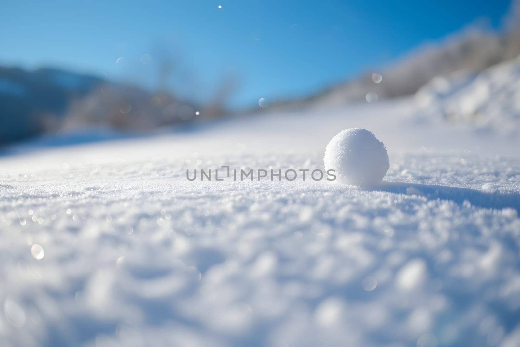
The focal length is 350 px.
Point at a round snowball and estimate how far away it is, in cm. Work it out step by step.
Position in the image: (357, 157)
Endpoints: (327, 144), (387, 170)
Apparent size = √((387 - 327)² + (170 - 144)²) = 65 px
Physical size ≈ 8.0 cm
Distance from the camera = focal length × physical size / apparent size = 350 × 8.0 / 65 = 43.1 cm
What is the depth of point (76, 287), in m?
0.255
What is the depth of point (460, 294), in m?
0.255
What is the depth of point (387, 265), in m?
0.272
